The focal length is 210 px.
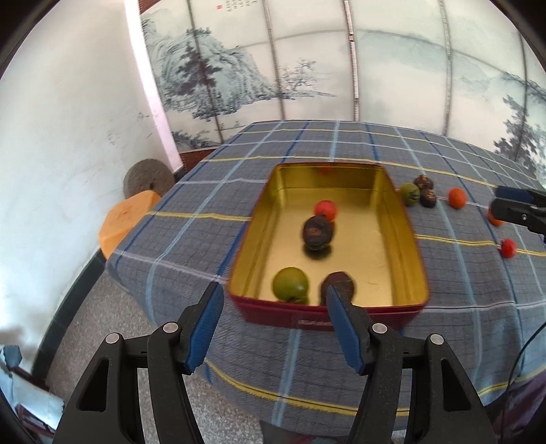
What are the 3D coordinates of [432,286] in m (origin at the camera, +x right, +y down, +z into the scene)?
(0.180, 0.063, 0.182)

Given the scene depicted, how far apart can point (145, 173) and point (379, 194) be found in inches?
63.01

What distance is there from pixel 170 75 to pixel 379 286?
1741 mm

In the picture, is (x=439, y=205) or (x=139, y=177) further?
(x=139, y=177)

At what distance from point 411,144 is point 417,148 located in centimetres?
2.8

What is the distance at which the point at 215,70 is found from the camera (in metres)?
1.033

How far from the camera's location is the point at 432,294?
17.5 cm

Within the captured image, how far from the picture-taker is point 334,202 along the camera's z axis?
1.023 ft

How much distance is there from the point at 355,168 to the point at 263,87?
3.658 feet

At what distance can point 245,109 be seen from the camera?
120.9 cm

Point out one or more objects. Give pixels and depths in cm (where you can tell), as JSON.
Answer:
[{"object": "rectangular gold-lined tin", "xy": [406, 246], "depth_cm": 19.5}, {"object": "dark brown fruit", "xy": [341, 283]}, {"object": "green fruit", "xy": [290, 284], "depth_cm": 18.9}, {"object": "small red fruit", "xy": [326, 210], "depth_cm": 26.2}]

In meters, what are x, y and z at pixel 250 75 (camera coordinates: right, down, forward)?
(-0.143, -0.958, 1.027)

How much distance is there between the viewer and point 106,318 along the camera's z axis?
2.845 ft

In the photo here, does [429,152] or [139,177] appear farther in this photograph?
[139,177]

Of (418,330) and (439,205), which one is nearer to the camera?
(418,330)

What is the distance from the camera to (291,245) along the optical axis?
26.3 centimetres

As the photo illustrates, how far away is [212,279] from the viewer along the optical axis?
23.8 cm

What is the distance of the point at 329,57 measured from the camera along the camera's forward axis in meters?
0.741
